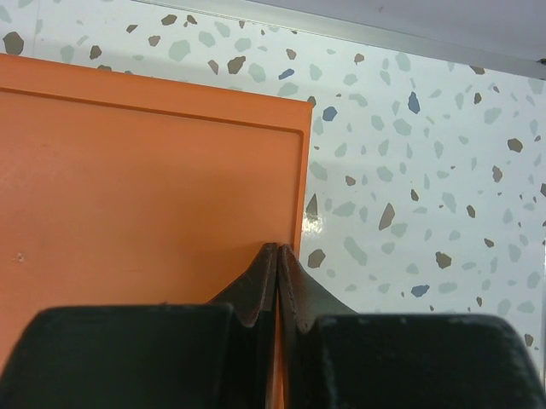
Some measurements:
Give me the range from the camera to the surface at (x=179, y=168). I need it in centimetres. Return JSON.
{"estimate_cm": 14.6}
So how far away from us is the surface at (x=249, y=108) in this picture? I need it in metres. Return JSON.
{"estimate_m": 0.150}
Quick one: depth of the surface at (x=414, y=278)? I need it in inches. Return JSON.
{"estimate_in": 12.8}
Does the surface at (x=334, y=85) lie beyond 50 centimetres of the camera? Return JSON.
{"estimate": false}
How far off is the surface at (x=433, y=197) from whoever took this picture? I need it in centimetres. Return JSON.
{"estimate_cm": 33.2}
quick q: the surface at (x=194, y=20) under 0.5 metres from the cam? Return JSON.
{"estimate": true}
